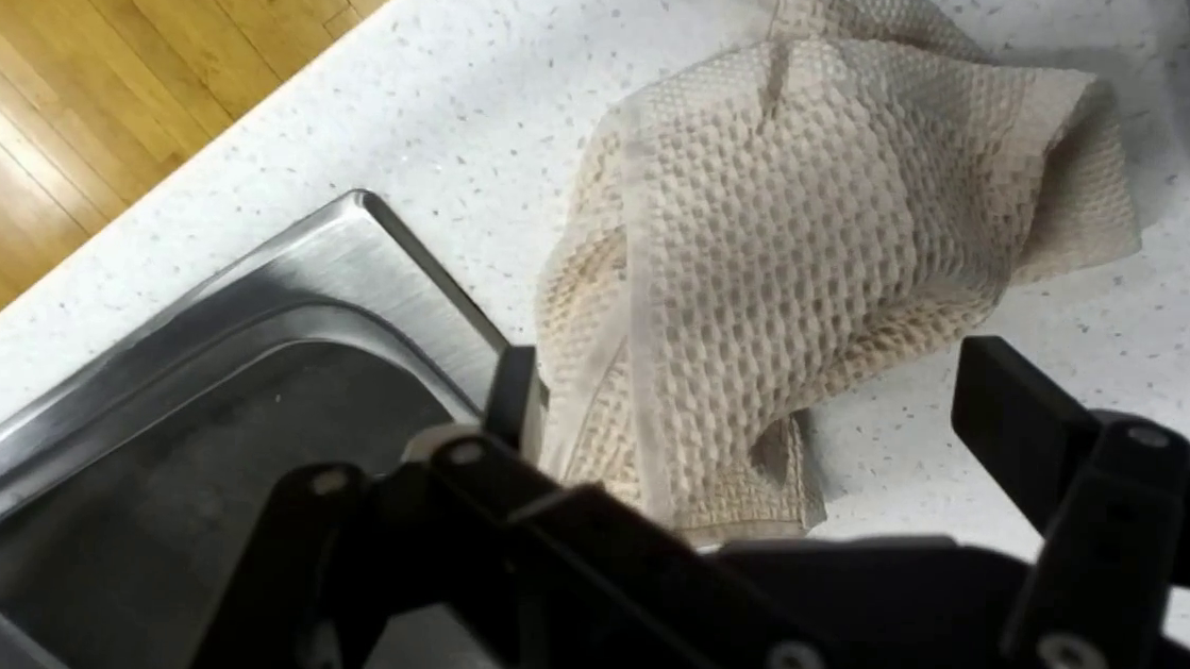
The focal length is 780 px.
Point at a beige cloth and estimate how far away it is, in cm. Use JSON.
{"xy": [852, 177], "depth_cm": 19.1}
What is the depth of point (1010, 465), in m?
0.137
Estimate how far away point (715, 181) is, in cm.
20.3
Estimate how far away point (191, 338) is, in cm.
33.3
